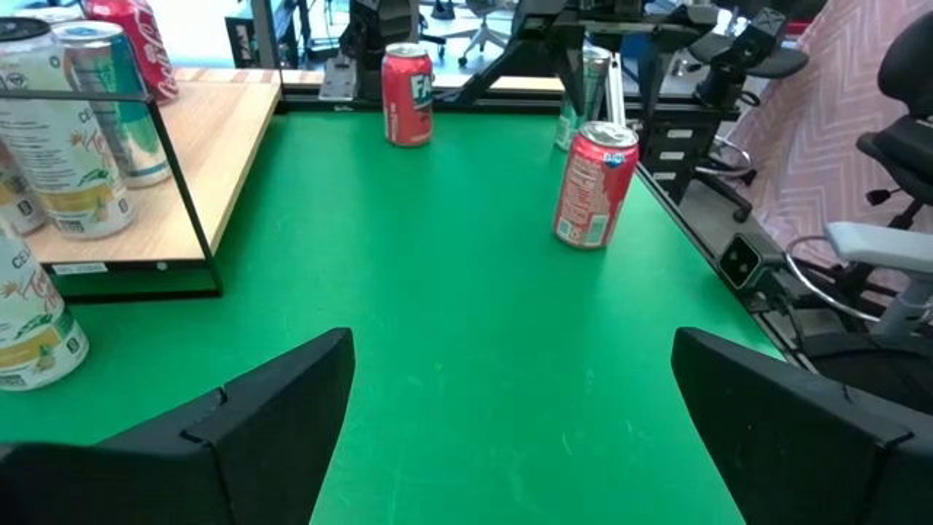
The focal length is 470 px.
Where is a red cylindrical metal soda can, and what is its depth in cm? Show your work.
Pixel: (604, 146)
Edge pixels: (573, 246), (614, 123)
Size in pixels = sqrt((614 - 573)^2 + (246 - 123)^2) = 130 px
Real size ≈ 13.0 cm
Distance = focal length * real size / size in pixels = 470 * 13.0 / 130 = 47.0 cm
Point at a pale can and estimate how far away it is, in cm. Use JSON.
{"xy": [53, 139], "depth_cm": 33.2}
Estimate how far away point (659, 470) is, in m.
0.33
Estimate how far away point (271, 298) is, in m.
0.42
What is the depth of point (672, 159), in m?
0.86
